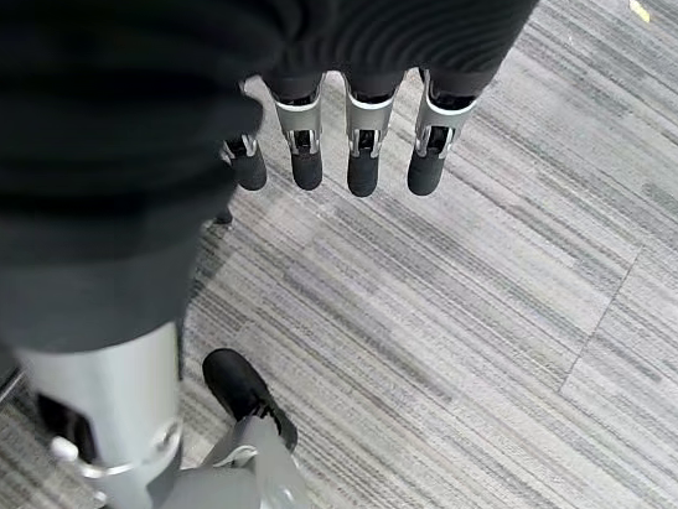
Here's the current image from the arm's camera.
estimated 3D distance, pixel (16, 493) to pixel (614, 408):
0.876 m
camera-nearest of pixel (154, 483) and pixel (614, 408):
Pixel (154, 483)
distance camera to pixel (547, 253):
0.647 m
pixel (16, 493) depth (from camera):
0.523 m
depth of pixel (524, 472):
0.554 m
